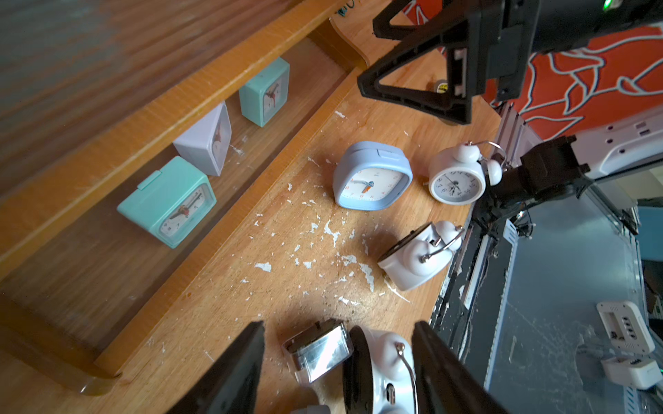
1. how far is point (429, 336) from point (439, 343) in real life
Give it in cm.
0.4 cm.
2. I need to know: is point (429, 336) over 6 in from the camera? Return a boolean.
False
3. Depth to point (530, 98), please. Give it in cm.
61.1 cm.
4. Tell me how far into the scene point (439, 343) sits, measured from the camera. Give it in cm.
7.6 cm.
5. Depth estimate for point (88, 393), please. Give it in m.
0.166 m.
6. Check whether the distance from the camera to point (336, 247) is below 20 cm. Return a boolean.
False
